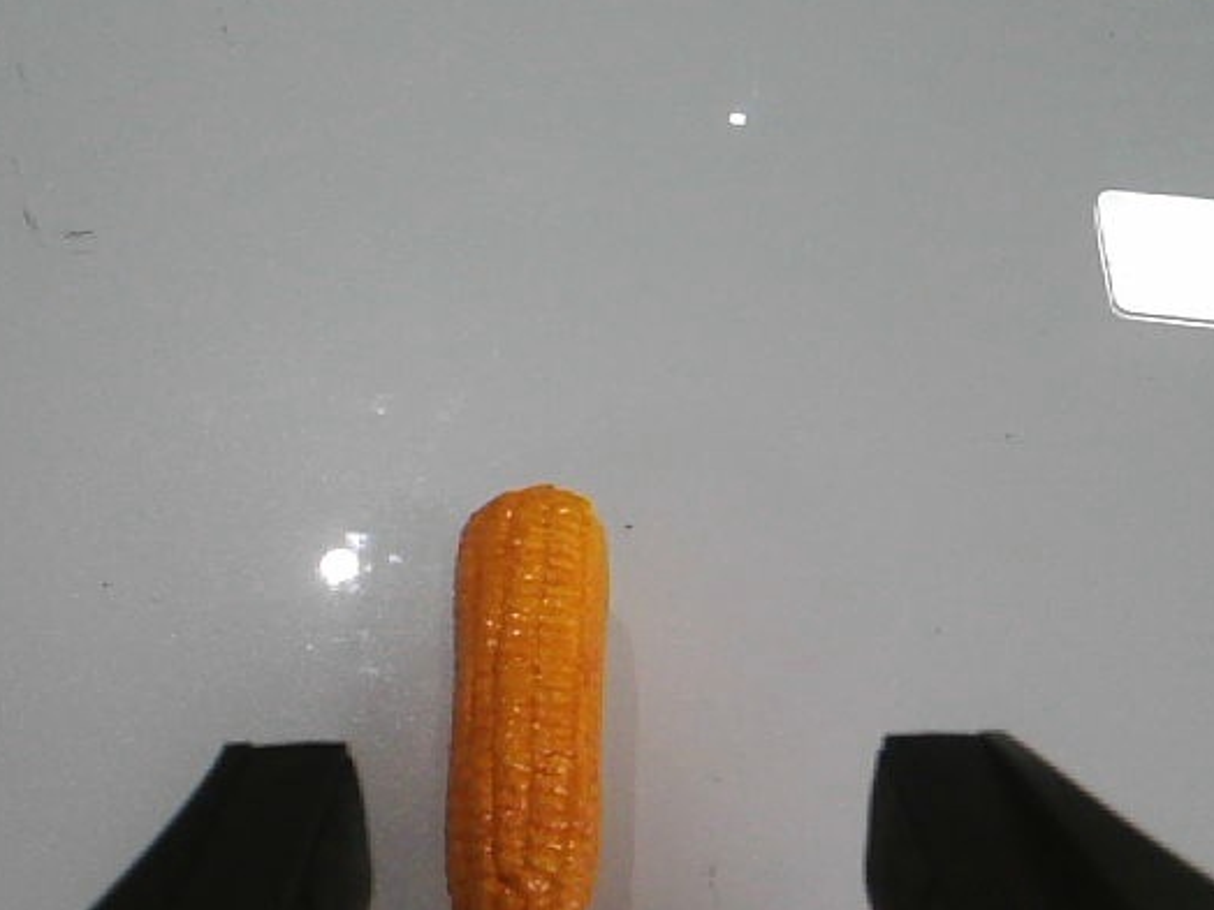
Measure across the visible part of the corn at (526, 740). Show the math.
Actual size ≈ 3.7 cm
Edges: (451, 739), (597, 742)
Size in pixels = √((597 − 451)² + (742 − 739)²) = 146 px
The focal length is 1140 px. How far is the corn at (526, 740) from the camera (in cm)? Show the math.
Depth = focal length × actual size / size in pixels = 1140 × 3.7 / 146 = 28.9 cm
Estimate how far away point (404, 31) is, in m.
0.509
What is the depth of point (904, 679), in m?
0.339
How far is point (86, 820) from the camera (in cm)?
31.1
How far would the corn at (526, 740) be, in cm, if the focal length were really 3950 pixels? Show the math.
Depth = focal length × actual size / size in pixels = 3950 × 3.7 / 146 = 100.1 cm
